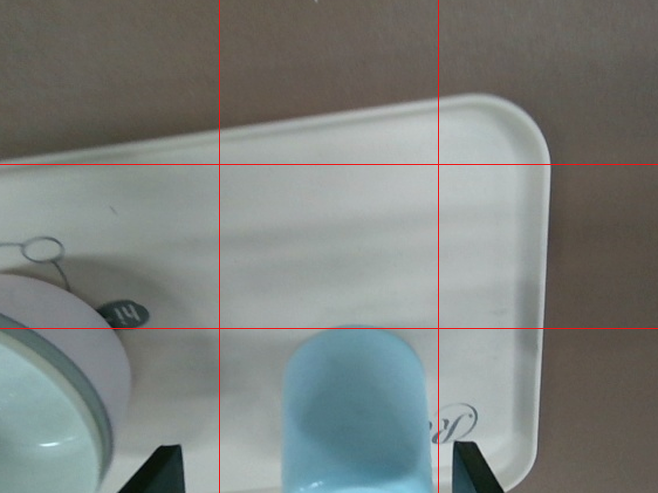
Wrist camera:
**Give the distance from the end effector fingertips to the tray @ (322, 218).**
97 millimeters

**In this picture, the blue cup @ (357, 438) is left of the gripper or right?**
Right

